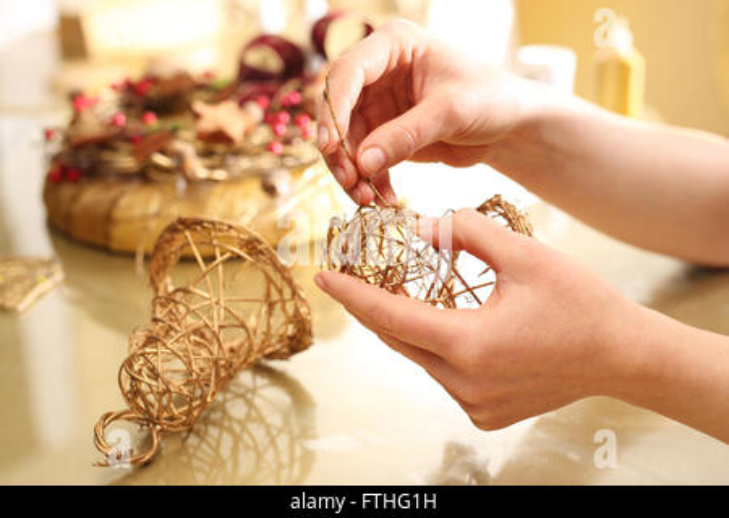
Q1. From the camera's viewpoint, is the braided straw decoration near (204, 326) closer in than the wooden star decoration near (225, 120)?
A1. Yes.

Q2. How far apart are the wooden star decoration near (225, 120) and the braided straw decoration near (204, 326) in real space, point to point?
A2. 23.7 centimeters.

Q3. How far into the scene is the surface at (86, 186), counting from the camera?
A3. 86.4 centimeters.

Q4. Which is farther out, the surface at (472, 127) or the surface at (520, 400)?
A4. The surface at (472, 127).

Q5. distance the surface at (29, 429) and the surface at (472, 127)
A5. 29.3 centimeters.

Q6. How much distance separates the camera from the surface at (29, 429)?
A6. 66.8 centimeters.

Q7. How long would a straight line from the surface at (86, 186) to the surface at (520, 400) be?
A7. 40.1 centimeters.

